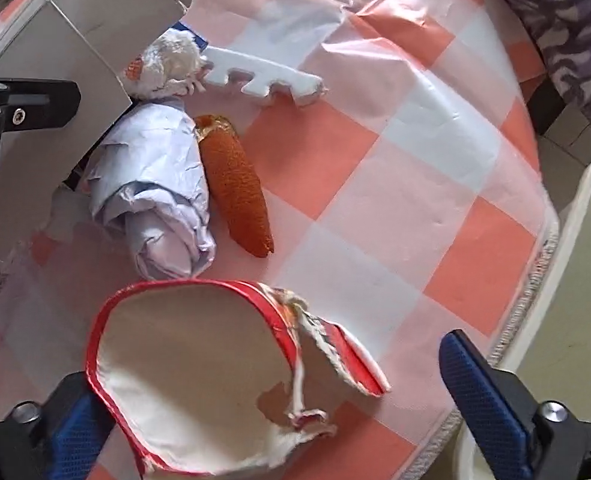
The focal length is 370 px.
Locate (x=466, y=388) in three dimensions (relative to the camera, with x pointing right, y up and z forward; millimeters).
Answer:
(46, -40, 86)

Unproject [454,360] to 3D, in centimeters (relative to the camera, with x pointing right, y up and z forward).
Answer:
(4.6, -3.5, 9.6)

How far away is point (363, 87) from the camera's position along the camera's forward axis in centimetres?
18.2

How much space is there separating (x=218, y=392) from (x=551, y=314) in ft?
0.546

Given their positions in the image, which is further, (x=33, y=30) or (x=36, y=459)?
(x=33, y=30)

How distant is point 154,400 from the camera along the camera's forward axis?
0.276 feet

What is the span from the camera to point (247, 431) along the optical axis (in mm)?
87

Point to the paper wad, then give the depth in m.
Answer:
(155, 197), 0.124 m

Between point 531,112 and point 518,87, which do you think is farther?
point 531,112

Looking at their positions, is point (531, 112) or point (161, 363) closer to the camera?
point (161, 363)

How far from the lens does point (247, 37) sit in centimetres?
20.1

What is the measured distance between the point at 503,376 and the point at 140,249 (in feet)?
0.411

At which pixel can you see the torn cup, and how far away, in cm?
(203, 383), 8.8 cm

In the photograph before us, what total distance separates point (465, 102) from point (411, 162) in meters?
0.061

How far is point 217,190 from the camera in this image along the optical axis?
0.162 metres

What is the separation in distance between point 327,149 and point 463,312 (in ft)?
0.327

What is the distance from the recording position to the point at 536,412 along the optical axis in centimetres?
6.3

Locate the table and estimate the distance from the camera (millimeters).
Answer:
(413, 131), 176 millimeters

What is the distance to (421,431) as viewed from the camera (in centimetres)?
13.6

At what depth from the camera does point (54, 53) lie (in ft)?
0.349
